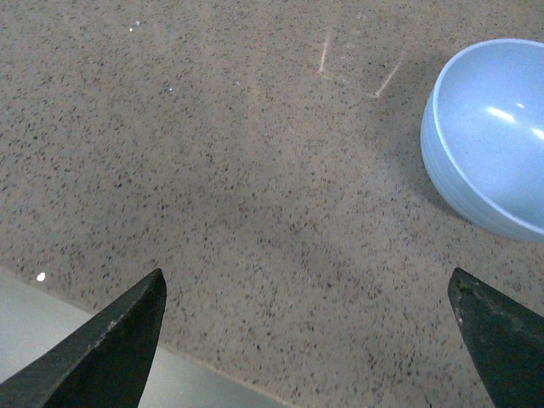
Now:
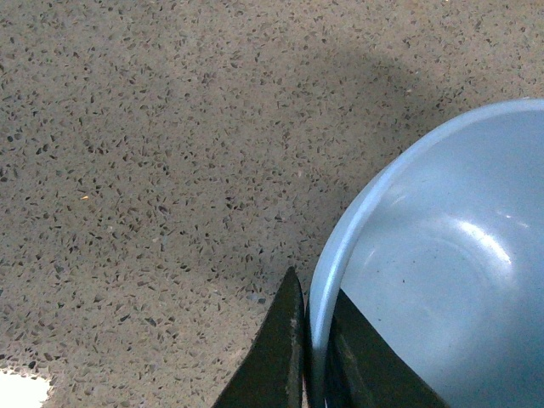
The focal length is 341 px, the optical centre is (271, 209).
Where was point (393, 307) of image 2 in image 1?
out of view
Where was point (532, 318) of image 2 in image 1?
out of view
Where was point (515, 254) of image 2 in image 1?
out of view
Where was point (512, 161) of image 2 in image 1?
out of view
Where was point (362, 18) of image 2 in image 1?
out of view
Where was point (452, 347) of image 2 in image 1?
out of view
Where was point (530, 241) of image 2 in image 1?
out of view
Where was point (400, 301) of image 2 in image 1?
out of view
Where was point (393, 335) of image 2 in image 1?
out of view
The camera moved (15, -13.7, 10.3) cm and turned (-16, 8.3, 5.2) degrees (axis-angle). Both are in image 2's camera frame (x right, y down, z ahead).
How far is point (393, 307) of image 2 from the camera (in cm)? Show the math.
In image 1: out of view, so can't triangulate
Estimated depth: about 13.1 cm
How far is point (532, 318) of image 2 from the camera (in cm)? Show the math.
In image 1: out of view, so can't triangulate
Estimated depth: about 13.0 cm
